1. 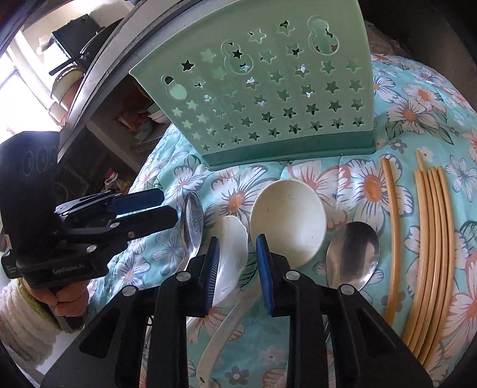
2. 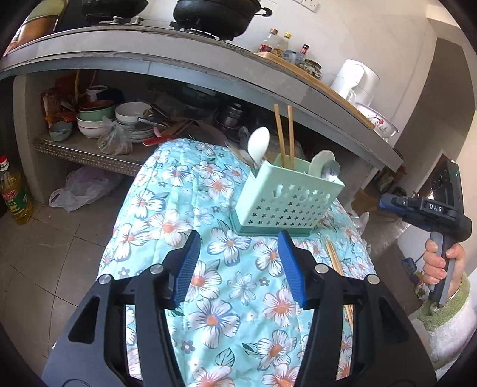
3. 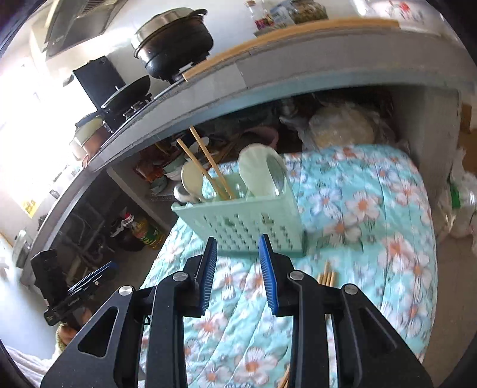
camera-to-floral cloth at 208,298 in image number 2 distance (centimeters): 21
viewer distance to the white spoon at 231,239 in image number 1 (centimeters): 14
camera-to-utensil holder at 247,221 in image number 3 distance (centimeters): 25
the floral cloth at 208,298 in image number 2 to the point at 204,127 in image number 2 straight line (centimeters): 67
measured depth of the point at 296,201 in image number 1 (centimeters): 12
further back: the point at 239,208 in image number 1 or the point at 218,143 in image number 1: point at 218,143 in image number 1
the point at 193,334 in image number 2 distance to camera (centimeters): 16
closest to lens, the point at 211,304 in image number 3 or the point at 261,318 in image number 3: point at 261,318 in image number 3
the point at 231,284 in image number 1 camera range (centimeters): 13
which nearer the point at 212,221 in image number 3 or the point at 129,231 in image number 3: point at 212,221 in image number 3
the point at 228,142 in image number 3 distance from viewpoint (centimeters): 76
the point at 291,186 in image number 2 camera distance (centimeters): 28
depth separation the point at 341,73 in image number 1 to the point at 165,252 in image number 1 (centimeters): 8
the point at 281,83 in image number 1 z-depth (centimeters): 11
